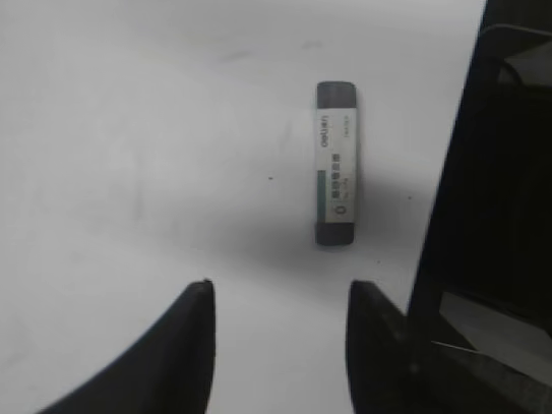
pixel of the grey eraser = (336, 177)
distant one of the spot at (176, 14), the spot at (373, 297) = spot at (176, 14)
